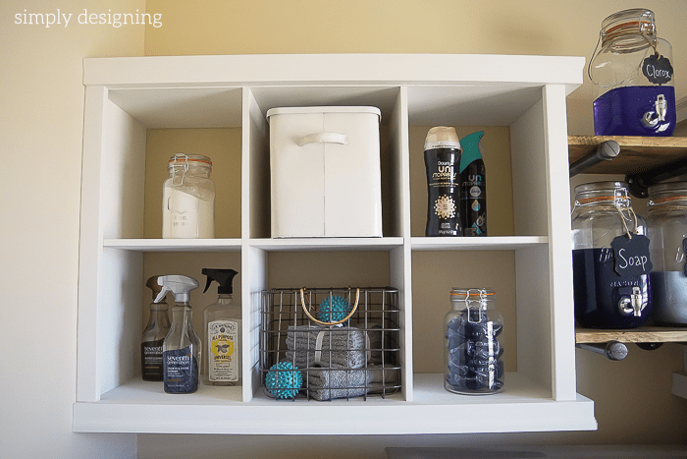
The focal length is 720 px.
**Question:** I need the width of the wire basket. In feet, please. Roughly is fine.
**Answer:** About 1 ft.

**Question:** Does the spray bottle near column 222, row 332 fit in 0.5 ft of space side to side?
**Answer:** Yes.

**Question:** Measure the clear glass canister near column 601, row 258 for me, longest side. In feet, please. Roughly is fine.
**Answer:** About 1 ft.

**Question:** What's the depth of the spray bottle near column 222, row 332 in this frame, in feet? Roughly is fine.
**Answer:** About 5 ft.

